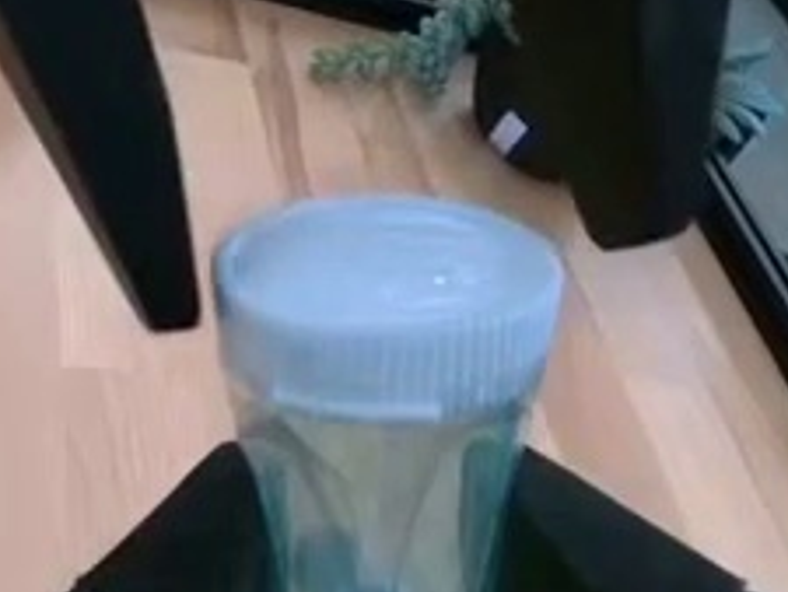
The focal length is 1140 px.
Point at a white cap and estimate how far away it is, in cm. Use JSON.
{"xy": [386, 313], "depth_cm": 8.1}
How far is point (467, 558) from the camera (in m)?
0.09
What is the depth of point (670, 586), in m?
0.08
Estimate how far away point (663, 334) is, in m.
0.50
